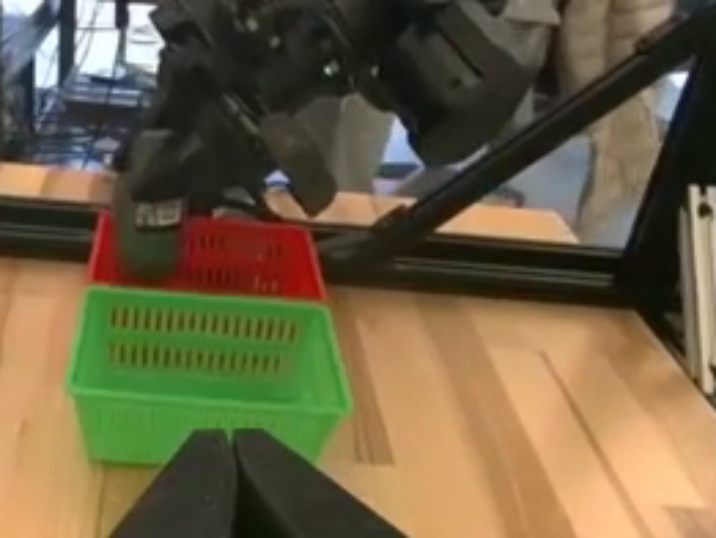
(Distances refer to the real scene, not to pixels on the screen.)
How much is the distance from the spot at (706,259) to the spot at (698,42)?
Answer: about 5.9 inches
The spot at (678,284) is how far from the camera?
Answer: about 28.7 inches
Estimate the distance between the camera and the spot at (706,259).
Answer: about 27.6 inches
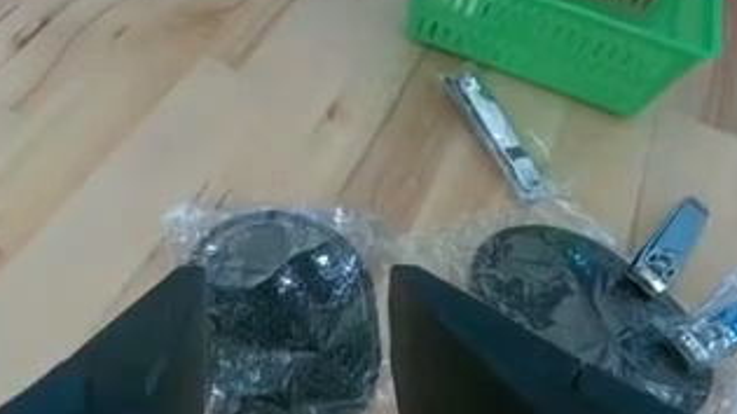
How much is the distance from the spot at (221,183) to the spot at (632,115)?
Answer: about 8.6 inches
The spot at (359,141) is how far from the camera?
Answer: about 14.4 inches
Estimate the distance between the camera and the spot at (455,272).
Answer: about 12.8 inches
